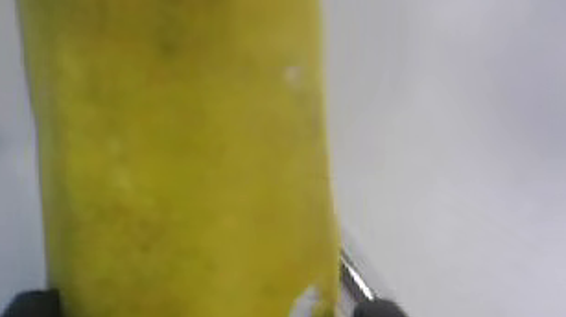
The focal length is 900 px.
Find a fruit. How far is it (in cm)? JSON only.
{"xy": [174, 82], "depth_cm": 9.7}
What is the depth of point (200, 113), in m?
0.097
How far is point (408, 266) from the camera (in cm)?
17.8
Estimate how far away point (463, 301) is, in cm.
18.0
